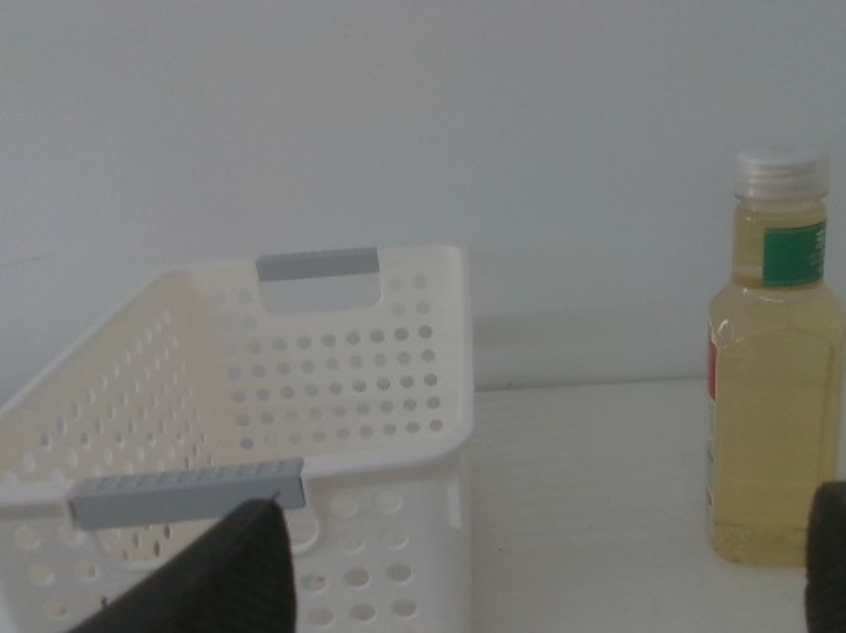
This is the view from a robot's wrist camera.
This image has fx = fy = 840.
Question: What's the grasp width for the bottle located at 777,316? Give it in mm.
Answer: 57 millimetres

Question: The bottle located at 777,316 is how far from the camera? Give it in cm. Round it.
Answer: 36 centimetres

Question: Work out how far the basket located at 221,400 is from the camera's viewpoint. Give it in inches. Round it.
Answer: 20 inches

